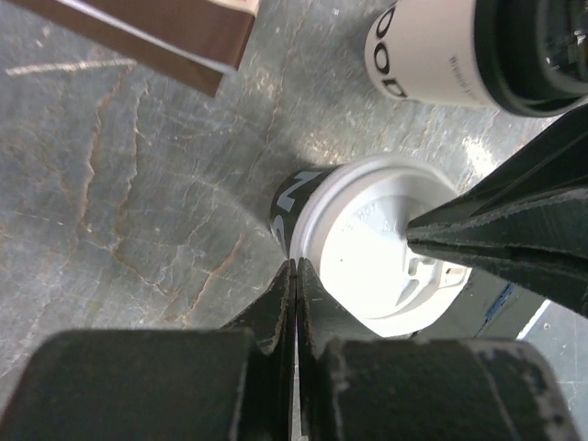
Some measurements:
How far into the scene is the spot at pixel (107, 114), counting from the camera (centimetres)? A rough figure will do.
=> roughly 20 centimetres
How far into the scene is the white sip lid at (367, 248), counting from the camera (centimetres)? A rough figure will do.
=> roughly 16 centimetres
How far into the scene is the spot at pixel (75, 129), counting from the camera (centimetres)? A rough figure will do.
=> roughly 19 centimetres
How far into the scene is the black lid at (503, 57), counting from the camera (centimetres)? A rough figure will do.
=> roughly 15 centimetres
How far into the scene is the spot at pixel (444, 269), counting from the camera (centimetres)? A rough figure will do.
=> roughly 17 centimetres
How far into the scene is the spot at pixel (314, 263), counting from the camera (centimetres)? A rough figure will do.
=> roughly 15 centimetres
